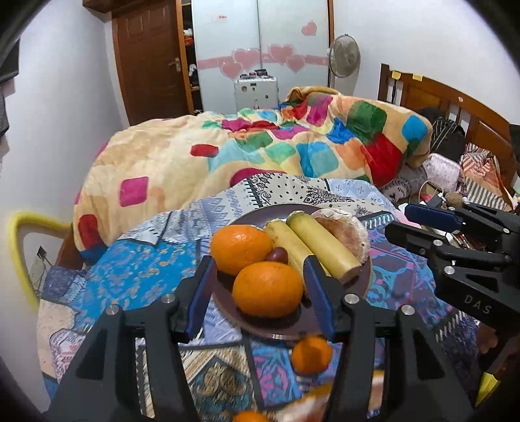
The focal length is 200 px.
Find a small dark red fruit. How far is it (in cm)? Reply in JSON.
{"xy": [277, 255], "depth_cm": 19.6}
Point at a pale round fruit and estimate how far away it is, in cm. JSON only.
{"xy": [344, 229], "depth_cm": 23.1}
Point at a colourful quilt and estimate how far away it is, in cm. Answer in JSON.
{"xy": [260, 153], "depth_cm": 55.0}
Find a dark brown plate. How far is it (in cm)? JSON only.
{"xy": [357, 286], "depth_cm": 19.0}
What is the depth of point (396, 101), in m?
1.112
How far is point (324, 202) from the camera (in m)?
0.360
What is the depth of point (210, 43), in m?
1.325
